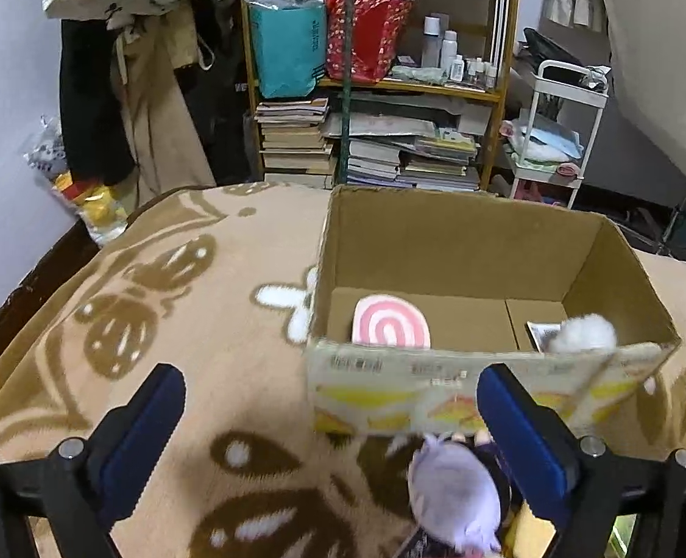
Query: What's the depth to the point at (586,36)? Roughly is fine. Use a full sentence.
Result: The camera is separated from the point at (586,36) by 841 mm.
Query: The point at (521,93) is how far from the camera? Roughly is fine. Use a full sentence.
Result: In this image, the depth of the point at (521,93) is roughly 895 mm.
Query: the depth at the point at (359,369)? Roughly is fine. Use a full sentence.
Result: As far as I can tell, the point at (359,369) is 184 mm from the camera.
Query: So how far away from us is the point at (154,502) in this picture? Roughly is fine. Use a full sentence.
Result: The depth at the point at (154,502) is 204 mm.
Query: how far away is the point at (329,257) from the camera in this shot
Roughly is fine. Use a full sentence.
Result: The estimated depth of the point at (329,257) from the camera is 256 mm.
